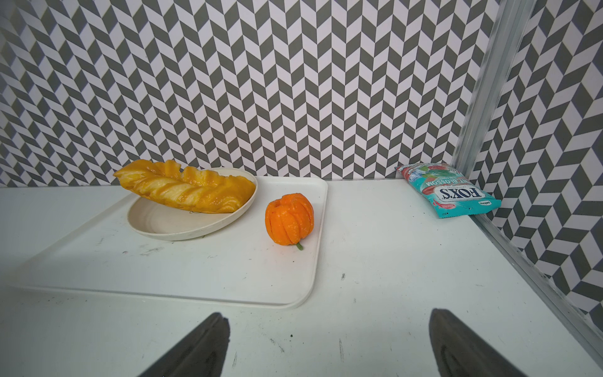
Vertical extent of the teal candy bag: 27 mm
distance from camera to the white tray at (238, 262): 276 mm
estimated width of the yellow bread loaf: 73 mm
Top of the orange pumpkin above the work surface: 63 mm
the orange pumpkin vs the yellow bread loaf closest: The orange pumpkin
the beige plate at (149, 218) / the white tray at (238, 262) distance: 188 mm
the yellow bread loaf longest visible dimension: 226 mm
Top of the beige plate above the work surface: 21 mm
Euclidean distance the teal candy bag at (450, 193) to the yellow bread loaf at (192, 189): 437 mm
